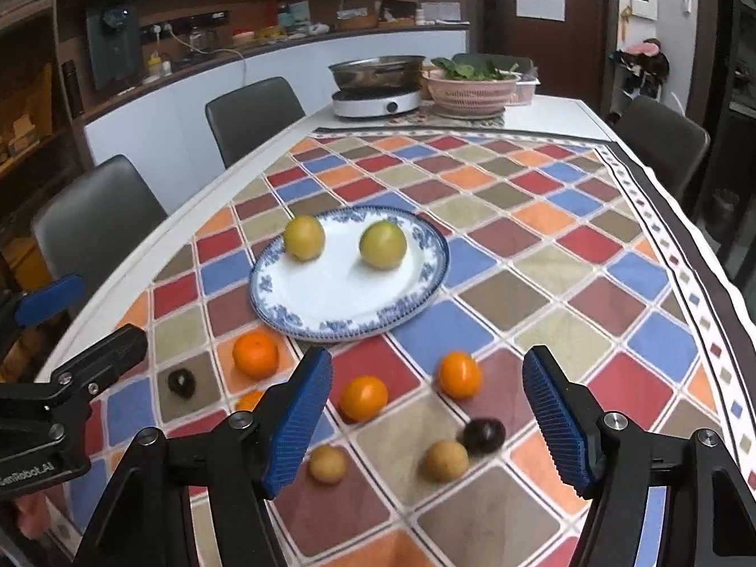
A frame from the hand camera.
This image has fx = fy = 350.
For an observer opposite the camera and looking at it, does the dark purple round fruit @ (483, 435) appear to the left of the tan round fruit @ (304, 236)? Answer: yes
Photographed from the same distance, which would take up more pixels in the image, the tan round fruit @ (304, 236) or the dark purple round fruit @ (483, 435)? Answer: the tan round fruit
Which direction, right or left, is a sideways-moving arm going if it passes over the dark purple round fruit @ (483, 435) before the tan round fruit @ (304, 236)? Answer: left
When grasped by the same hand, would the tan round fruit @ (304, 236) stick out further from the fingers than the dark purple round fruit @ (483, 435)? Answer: yes
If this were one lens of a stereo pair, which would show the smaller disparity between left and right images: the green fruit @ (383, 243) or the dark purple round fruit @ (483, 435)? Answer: the green fruit
